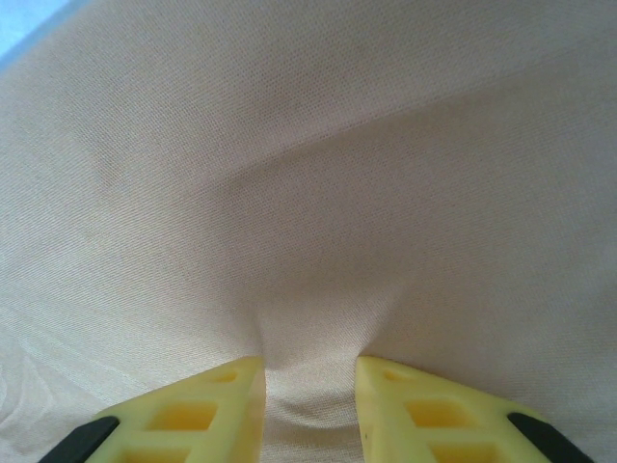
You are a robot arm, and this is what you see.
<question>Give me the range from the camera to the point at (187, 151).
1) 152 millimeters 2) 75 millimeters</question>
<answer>2) 75 millimeters</answer>
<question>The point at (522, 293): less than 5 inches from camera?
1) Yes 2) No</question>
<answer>1) Yes</answer>
